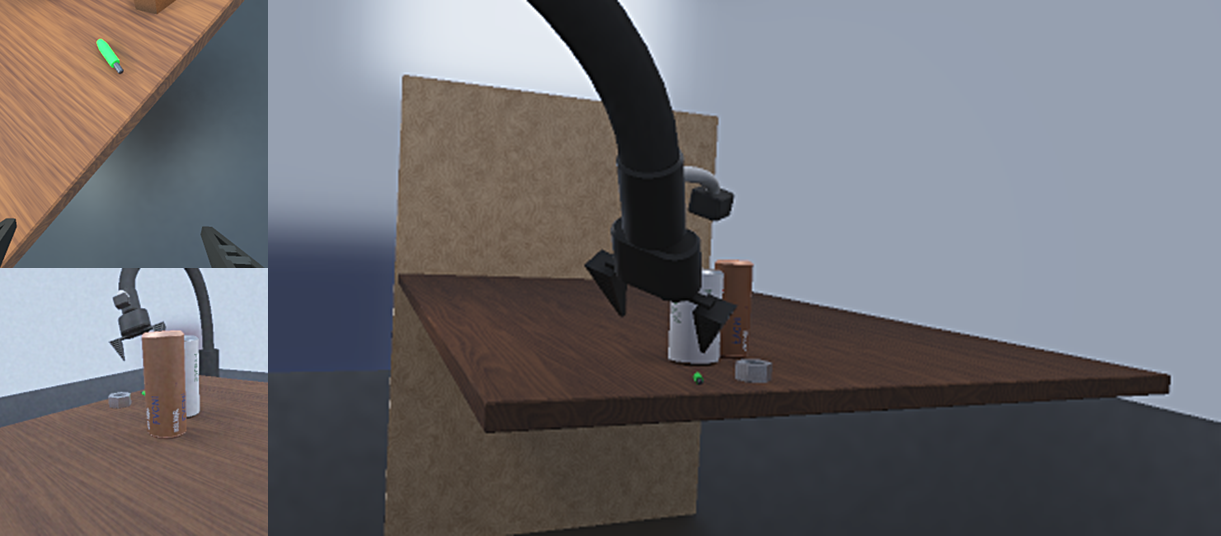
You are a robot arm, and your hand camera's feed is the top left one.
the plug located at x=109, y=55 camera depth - 201 mm.
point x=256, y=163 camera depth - 936 mm.
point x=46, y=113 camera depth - 211 mm.
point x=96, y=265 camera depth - 952 mm.
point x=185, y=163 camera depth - 979 mm.
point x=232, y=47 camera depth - 1050 mm.
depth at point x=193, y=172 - 967 mm.
